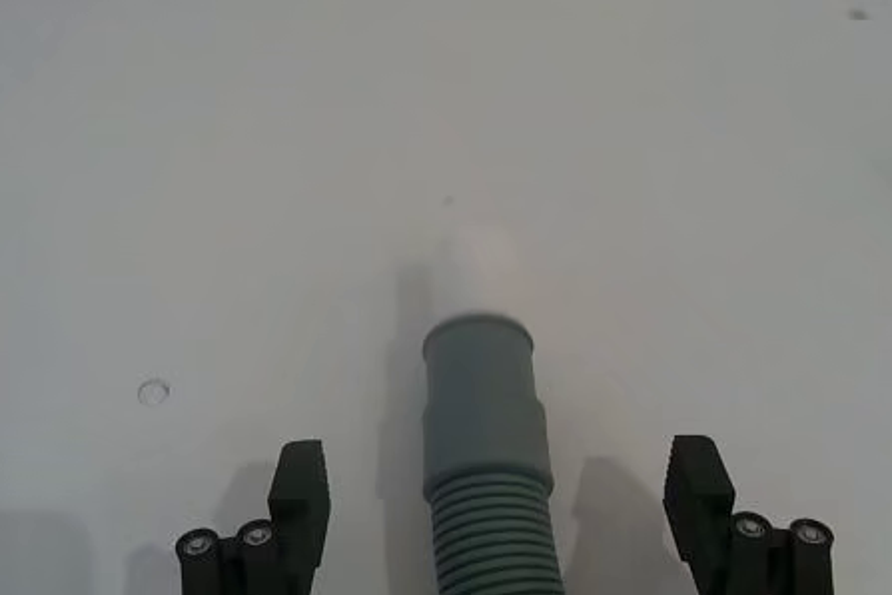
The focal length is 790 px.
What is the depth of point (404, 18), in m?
0.265
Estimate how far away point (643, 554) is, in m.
0.171
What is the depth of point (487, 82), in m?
0.246
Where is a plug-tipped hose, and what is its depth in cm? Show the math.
Pixel: (493, 530)
Endpoints: (425, 482), (549, 465)
Apparent span = sqrt((549 - 425)^2 + (482 - 465)^2) = 125 px
Real span ≈ 2.6 cm
Depth = focal length * real span / apparent span = 790 * 2.6 / 125 = 16.4 cm
